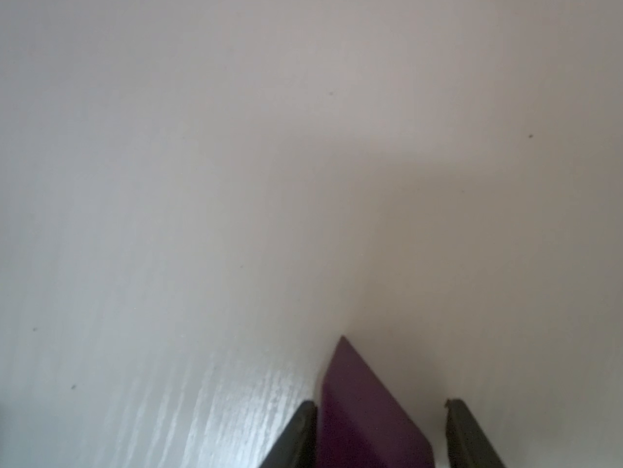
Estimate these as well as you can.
<question>what is distance of the surface at column 583, row 26 to the camera
Use metres. Round it.</question>
<answer>About 0.08 metres.</answer>
<question>Distance between the surface at column 414, row 218 and the surface at column 94, row 275 please
Use metres. Round it.</question>
<answer>About 0.10 metres.</answer>
<question>how far away is the surface at column 283, row 95 from the camera in this shot
Use metres. Round it.</question>
<answer>About 0.10 metres.</answer>
<question>Please tell me the depth of the surface at column 378, row 274 as seen from the camera. Use metres. Round it.</question>
<answer>About 0.10 metres.</answer>
<question>How far from the camera would you say the surface at column 398, row 19 is, in metres? Round it.</question>
<answer>About 0.10 metres.</answer>
